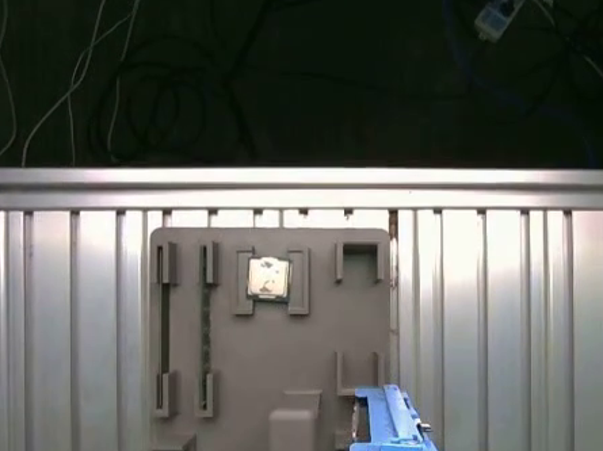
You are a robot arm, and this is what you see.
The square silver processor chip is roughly 0.034 meters across.
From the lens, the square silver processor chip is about 0.449 meters away.
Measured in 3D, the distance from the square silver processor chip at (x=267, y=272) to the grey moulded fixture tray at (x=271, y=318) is 0.040 meters.
